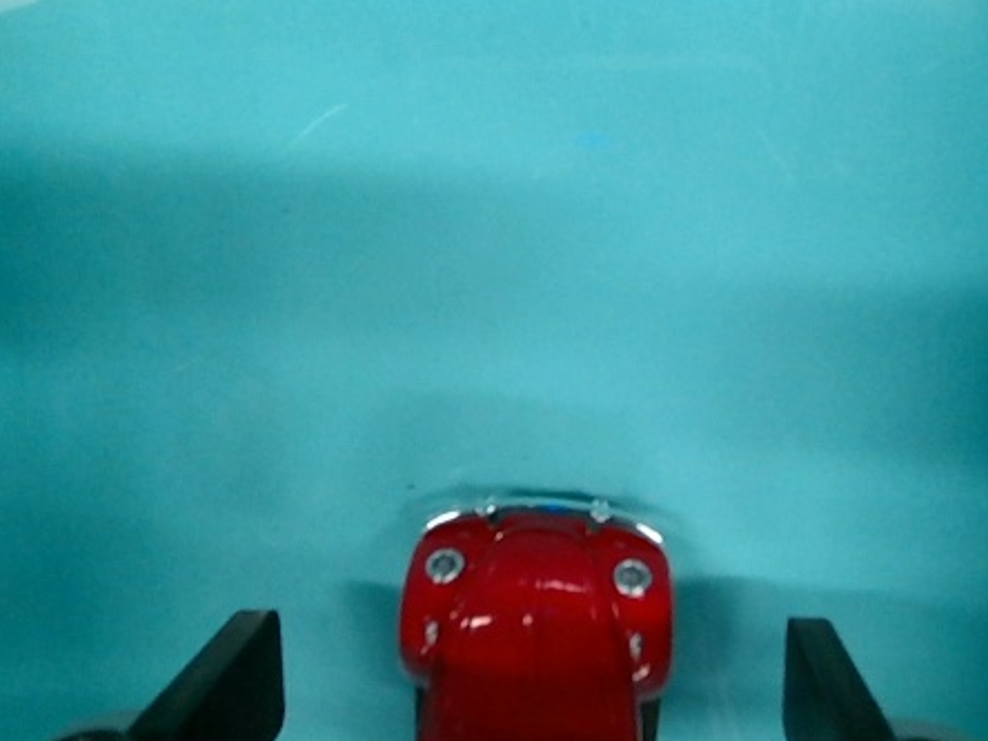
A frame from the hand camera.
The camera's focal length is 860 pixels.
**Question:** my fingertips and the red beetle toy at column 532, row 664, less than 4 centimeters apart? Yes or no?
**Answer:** Yes

